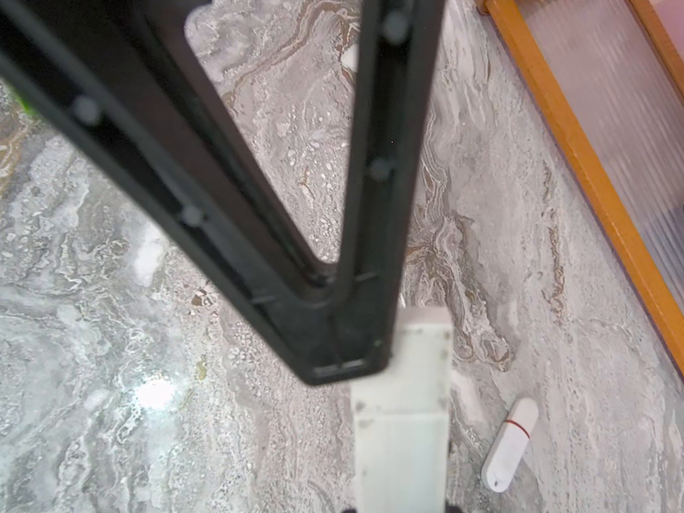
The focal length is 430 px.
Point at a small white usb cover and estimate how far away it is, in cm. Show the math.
Position in the image: (516, 431)
Endpoints: (491, 488), (529, 398)
Size in pixels = √((529 − 491)² + (488 − 398)²) = 98 px
True size ≈ 5.7 cm
Depth = focal length × true size ÷ size in pixels = 430 × 5.7 ÷ 98 = 25.0 cm
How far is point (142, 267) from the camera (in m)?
0.219
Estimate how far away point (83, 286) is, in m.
0.207
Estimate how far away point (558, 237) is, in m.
0.328
